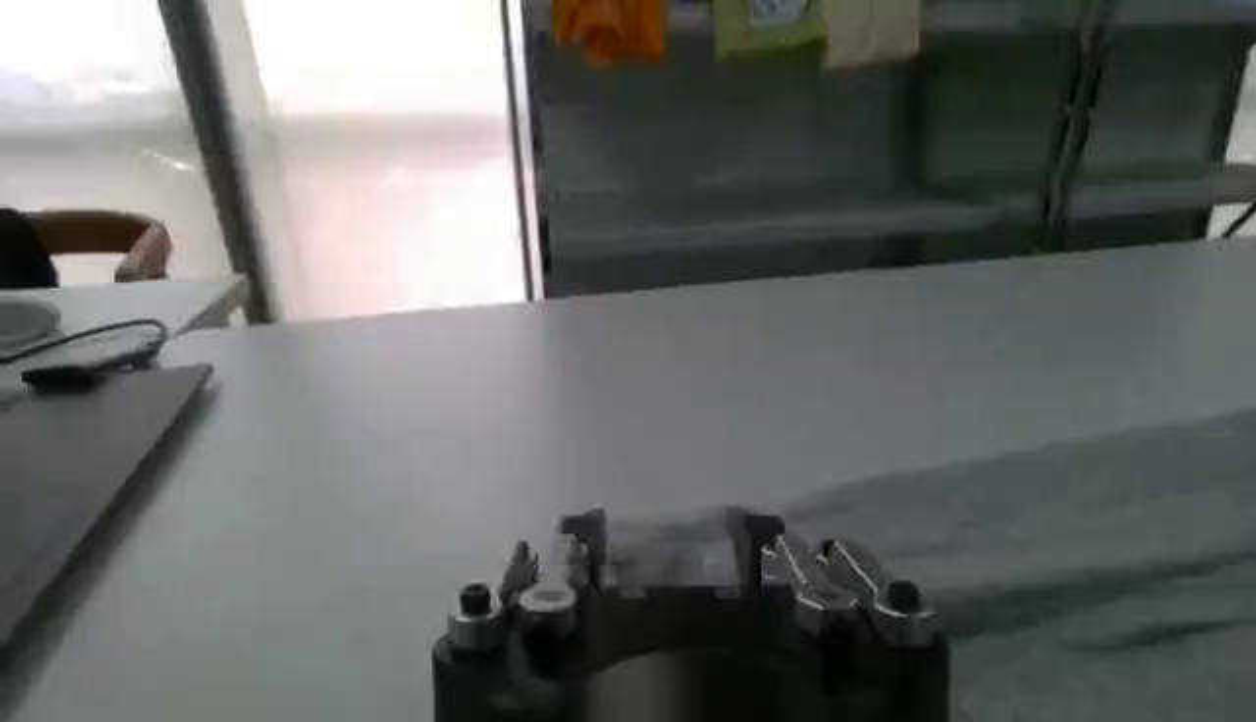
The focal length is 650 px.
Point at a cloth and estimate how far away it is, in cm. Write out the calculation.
Pixel: (595, 30)
Edge pixels: (554, 33), (666, 33)
Size in pixels = 666 - 554 = 112 px
Real size ~ 17.8 cm
Distance = focal length * real size / size in pixels = 650 * 17.8 / 112 = 103.3 cm
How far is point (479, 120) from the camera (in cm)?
155.5
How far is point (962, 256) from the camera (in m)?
1.43
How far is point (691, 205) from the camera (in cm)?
134.8
